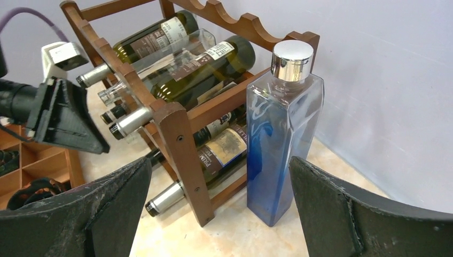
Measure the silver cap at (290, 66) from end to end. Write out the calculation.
Actual size ≈ 3.7 cm
Edge pixels: (288, 81), (295, 40)
Apparent size = √((295 - 288)² + (81 - 40)²) = 42 px
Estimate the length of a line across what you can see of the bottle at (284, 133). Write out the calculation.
Actual size ≈ 7.3 cm
Edge pixels: (247, 133), (313, 133)
Apparent size = 313 - 247 = 66 px
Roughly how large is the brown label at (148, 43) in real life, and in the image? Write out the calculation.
Actual size ≈ 7.6 cm
Edge pixels: (135, 51), (165, 35)
Apparent size = √((165 - 135)² + (51 - 35)²) = 34 px
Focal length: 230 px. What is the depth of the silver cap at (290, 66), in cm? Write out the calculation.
Distance = focal length × actual size / apparent size = 230 × 3.7 / 42 = 20.3 cm
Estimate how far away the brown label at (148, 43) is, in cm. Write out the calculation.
Distance = focal length × actual size / apparent size = 230 × 7.6 / 34 = 51.4 cm
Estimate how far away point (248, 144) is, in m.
0.28
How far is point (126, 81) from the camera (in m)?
0.28
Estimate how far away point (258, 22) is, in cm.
35.8
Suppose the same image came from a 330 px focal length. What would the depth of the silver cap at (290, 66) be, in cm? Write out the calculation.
Distance = focal length × actual size / apparent size = 330 × 3.7 / 42 = 29.1 cm
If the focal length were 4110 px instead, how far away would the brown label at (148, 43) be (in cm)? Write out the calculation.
Distance = focal length × actual size / apparent size = 4110 × 7.6 / 34 = 918.7 cm
